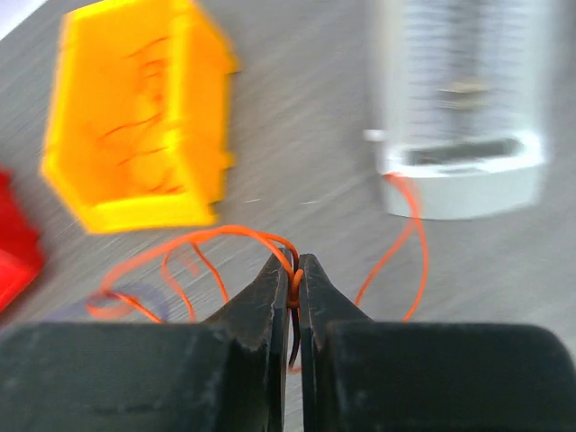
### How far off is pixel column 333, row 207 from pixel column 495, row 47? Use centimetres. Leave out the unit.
16.8

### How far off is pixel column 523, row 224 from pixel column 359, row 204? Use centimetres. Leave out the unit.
10.5

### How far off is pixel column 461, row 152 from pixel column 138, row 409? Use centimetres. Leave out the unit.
19.7

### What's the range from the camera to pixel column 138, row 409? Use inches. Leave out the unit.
1.2

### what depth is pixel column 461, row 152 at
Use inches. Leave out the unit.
7.6

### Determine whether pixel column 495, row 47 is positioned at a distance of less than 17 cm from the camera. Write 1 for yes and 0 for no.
1

